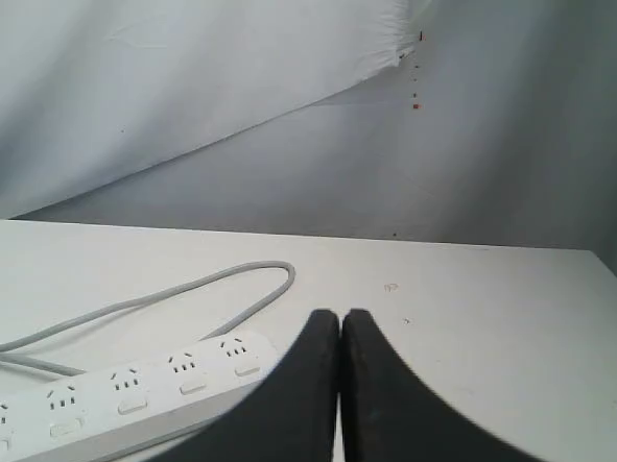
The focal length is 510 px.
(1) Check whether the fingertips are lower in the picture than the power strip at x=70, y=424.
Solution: no
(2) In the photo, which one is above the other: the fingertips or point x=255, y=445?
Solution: the fingertips
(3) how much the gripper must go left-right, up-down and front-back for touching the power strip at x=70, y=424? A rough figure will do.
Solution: left 17 centimeters, down 17 centimeters, forward 18 centimeters
